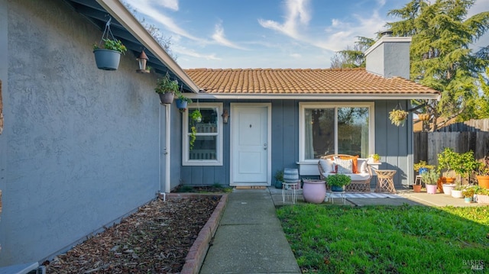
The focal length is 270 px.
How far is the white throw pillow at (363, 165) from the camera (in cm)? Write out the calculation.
Edge pixels: (362, 158), (362, 173)
Actual span ≈ 38.5 cm
Apparent span = 173 − 158 = 15 px
Depth = focal length × actual span ÷ apparent span = 270 × 38.5 ÷ 15 = 693.0 cm
